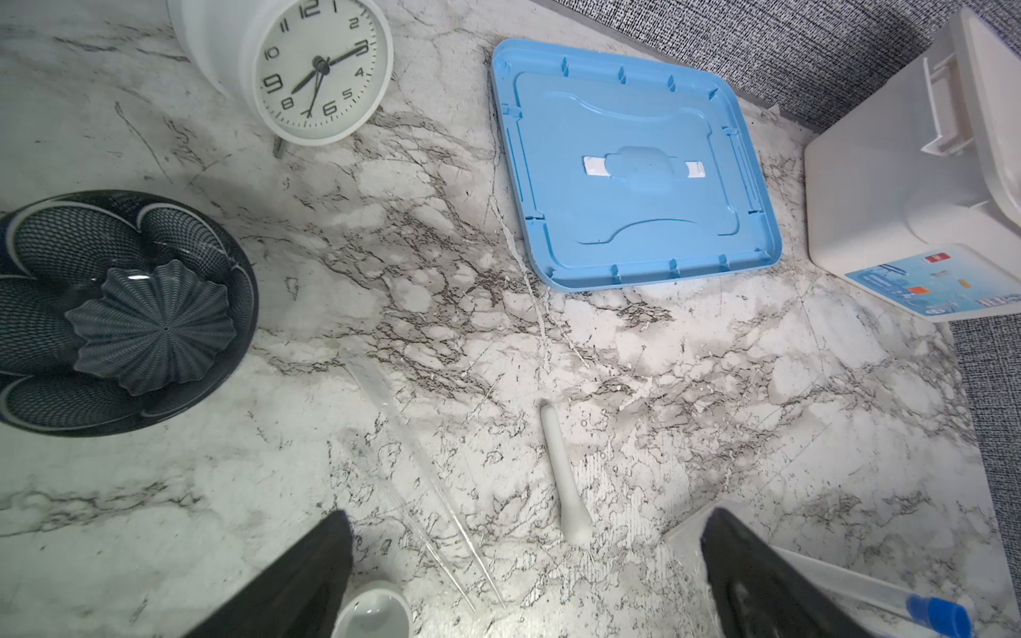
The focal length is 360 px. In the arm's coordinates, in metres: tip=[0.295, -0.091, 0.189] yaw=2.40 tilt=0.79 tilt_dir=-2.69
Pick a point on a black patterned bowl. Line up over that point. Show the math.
Black patterned bowl: pixel (127, 310)
Going straight down, the gripper lands at: (431, 467)
Gap right in the image ≈ -0.178 m
Gap up in the image ≈ 0.088 m
Image right, in the arm's axes = (cos(yaw), sin(yaw)) = (cos(2.40), sin(2.40)) = (-0.737, 0.675)
Image up, in the arm's axes = (-sin(yaw), cos(yaw)) = (-0.675, -0.737)
Move = gap right × image right + gap up × image up = -0.178 × (-0.737, 0.675) + 0.088 × (-0.675, -0.737) = (0.072, -0.185) m
Target = tip + move = (0.295, -0.091) + (0.072, -0.185) = (0.367, -0.276) m
Length of the move = √(0.072² + (-0.185)²) = 0.199 m
Already lined up (within 0.02 m)? 0.199 ≥ 0.02, so no
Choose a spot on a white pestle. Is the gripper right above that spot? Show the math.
White pestle: pixel (563, 469)
Going straight down, the gripper lands at: (431, 467)
Gap right in the image ≈ 0.100 m
Gap up in the image ≈ -0.003 m
Image right, in the arm's axes = (cos(yaw), sin(yaw)) = (cos(2.40), sin(2.40)) = (-0.737, 0.675)
Image up, in the arm's axes = (-sin(yaw), cos(yaw)) = (-0.675, -0.737)
Move = gap right × image right + gap up × image up = 0.100 × (-0.737, 0.675) + (-0.003) × (-0.675, -0.737) = (-0.072, 0.070) m
Target = tip + move = (0.295, -0.091) + (-0.072, 0.070) = (0.223, -0.021) m
Length of the move = √((-0.072)² + 0.070²) = 0.100 m
Lined up (within 0.02 m)? 0.100 ≥ 0.02, so no
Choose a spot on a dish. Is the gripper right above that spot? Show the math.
Dish: pixel (373, 613)
Going straight down, the gripper lands at: (431, 467)
Gap right in the image ≈ -0.033 m
Gap up in the image ≈ -0.071 m
Image right, in the arm's axes = (cos(yaw), sin(yaw)) = (cos(2.40), sin(2.40)) = (-0.737, 0.675)
Image up, in the arm's axes = (-sin(yaw), cos(yaw)) = (-0.675, -0.737)
Move = gap right × image right + gap up × image up = -0.033 × (-0.737, 0.675) + (-0.071) × (-0.675, -0.737) = (0.072, 0.030) m
Target = tip + move = (0.295, -0.091) + (0.072, 0.030) = (0.367, -0.061) m
Length of the move = √(0.072² + 0.030²) = 0.078 m
Lined up (within 0.02 m)? 0.078 ≥ 0.02, so no
